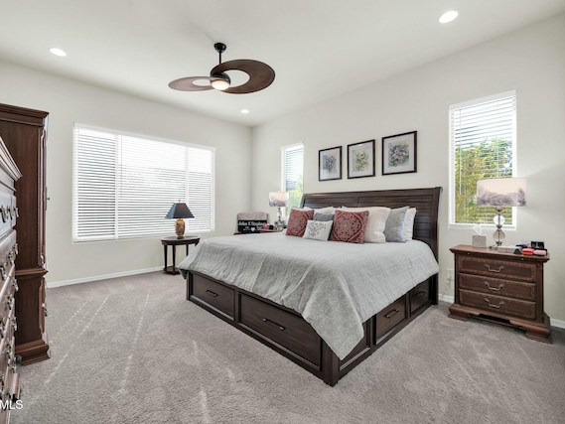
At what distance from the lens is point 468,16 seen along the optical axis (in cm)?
280

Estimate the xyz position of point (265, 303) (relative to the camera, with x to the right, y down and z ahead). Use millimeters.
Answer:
(-145, 753, 2302)

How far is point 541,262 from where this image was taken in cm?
250

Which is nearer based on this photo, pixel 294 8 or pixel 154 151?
pixel 294 8

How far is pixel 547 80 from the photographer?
2.88m

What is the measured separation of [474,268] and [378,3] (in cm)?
266

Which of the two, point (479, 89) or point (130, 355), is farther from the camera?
point (479, 89)

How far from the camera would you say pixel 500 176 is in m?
3.17

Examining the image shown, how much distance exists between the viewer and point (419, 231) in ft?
11.7

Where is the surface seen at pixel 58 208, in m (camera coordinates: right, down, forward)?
(-3.18, -0.06, 3.80)

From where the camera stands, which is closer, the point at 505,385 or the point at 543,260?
the point at 505,385

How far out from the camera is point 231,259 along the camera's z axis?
8.87ft

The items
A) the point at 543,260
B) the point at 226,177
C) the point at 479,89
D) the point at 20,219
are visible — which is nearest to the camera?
the point at 20,219

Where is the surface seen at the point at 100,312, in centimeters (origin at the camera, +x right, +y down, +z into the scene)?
(-195, 107, 289)

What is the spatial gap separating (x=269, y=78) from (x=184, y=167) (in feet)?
9.81

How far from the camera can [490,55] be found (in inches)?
127

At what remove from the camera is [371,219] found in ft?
10.9

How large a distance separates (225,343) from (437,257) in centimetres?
264

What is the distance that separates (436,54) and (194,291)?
13.3 ft

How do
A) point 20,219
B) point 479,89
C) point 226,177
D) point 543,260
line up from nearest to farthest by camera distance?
point 20,219, point 543,260, point 479,89, point 226,177

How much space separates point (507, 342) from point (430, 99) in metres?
2.78

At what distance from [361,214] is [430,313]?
1.27 meters

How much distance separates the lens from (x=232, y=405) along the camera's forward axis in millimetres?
1601
